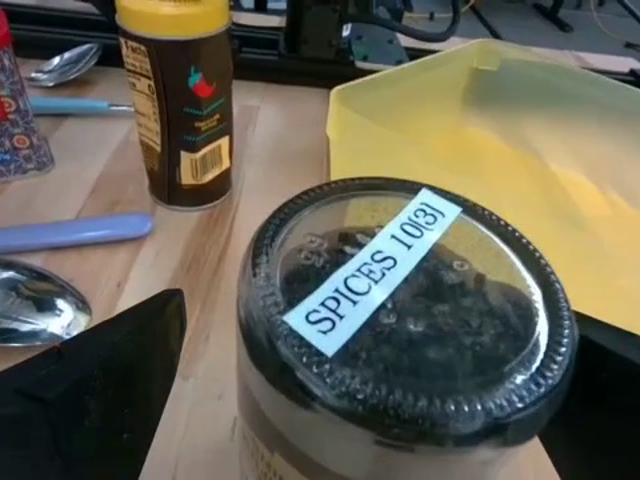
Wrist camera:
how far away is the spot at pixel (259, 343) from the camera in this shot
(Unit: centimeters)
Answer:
That's 6 cm.
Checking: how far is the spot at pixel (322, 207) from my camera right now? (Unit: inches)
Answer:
Somewhere near 3 in.
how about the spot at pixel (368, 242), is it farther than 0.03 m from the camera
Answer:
Yep
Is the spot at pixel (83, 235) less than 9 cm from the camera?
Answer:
Nope
